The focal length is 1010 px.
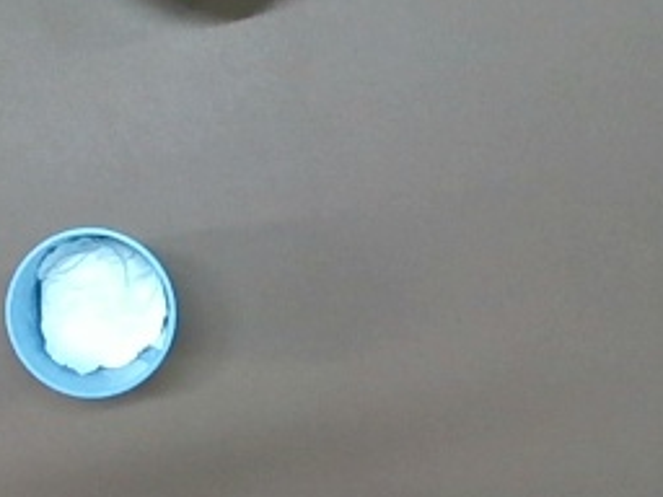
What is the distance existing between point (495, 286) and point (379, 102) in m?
0.122

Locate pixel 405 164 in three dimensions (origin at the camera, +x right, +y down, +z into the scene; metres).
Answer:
(0.039, -0.045, 0.573)

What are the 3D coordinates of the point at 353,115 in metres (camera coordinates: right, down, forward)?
(0.010, -0.072, 0.568)

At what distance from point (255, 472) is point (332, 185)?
0.553 feet

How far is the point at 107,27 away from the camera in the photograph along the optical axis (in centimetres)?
54.9

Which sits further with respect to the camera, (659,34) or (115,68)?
(659,34)

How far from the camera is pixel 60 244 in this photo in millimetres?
481

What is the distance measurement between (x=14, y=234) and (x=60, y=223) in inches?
1.05

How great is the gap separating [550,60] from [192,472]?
0.302m

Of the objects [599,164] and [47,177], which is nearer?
[47,177]

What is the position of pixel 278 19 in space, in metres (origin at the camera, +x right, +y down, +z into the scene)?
(-0.031, -0.123, 0.561)

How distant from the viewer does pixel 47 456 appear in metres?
0.552

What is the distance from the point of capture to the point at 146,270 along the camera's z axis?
1.673ft

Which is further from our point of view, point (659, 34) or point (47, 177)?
point (659, 34)

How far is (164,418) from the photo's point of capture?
56.1cm

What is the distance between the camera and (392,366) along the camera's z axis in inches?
22.68

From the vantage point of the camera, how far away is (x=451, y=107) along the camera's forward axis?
0.575m

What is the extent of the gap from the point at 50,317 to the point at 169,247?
0.083 metres

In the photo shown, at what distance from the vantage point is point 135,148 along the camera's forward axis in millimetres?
554

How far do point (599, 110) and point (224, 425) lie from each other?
272mm

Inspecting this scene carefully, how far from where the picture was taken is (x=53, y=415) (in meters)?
0.552
